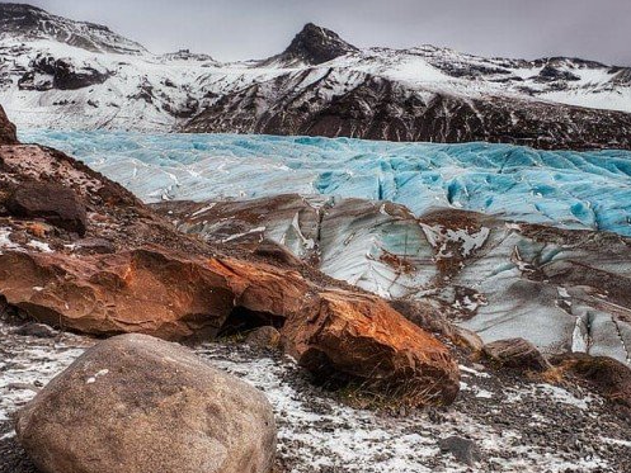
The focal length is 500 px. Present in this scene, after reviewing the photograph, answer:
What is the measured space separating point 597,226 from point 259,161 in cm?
3052

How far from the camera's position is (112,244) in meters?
11.9

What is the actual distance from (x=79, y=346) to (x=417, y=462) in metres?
4.68

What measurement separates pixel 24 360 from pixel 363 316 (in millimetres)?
4249

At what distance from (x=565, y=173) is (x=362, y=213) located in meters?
21.8

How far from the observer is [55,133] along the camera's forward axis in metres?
71.0

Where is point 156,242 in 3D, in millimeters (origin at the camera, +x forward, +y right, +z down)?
(13188, -4019, 189)

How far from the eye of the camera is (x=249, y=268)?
30.5ft

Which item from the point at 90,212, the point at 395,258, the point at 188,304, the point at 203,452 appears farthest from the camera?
the point at 395,258

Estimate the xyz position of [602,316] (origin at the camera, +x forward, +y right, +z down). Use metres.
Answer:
(18.44, 11.14, 3.10)

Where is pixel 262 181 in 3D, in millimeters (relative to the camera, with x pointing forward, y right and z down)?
(40843, -4142, -4295)

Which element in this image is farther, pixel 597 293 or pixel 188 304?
pixel 597 293

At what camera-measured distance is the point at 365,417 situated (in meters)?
6.07

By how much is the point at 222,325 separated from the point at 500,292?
17.1 m

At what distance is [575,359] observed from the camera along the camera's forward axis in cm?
886

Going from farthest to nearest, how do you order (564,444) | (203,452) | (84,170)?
(84,170) → (564,444) → (203,452)

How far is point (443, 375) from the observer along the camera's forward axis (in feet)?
21.9

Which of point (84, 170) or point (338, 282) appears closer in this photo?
point (338, 282)

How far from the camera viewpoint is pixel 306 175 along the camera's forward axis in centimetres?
4170

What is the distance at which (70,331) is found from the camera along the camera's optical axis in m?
7.34

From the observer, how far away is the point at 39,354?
21.3ft

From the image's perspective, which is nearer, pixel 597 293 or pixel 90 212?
pixel 90 212

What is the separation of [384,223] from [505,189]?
47.9ft
